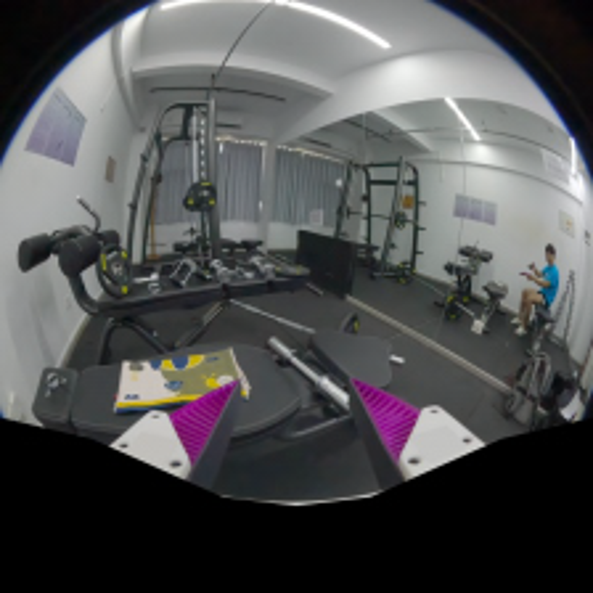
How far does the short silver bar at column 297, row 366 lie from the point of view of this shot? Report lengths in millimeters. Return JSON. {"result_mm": 743}
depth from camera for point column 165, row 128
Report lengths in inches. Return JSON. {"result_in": 112.2}
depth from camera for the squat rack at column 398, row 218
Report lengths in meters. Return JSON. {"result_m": 3.764}
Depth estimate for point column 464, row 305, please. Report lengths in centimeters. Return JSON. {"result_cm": 318.9}
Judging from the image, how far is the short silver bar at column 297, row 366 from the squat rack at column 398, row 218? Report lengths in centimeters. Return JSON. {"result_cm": 389.9}
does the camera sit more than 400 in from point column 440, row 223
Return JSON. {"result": false}
